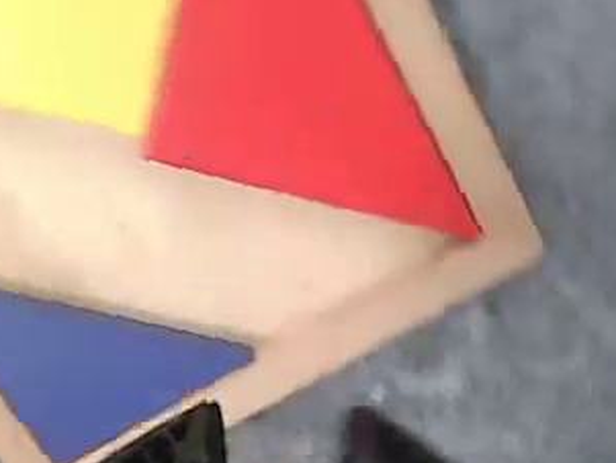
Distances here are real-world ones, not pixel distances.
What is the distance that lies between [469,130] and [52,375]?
10.2 centimetres

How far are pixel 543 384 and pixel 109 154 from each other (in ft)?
0.358

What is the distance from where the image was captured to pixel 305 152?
0.187 metres

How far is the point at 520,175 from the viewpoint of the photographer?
19.9cm

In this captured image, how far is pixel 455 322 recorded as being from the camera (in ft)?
0.681

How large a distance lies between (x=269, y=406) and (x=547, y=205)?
0.076 m

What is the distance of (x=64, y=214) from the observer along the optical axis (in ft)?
0.629

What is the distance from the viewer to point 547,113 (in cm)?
19.7

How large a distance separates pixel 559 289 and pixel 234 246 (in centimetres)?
7.3

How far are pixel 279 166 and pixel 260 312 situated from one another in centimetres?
3.3

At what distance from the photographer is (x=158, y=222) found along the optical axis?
193mm

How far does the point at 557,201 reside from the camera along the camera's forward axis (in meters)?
0.202

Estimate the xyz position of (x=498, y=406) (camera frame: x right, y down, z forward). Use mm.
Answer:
(44, 40, 213)

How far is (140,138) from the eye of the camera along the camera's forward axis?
0.188 meters

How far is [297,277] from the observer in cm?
19.7

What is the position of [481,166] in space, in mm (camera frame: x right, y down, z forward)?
(35, -13, 191)

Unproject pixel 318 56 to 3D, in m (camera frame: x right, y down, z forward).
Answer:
(0.002, -0.034, 0.182)

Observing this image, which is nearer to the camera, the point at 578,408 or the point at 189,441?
the point at 189,441

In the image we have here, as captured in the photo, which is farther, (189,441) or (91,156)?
(91,156)
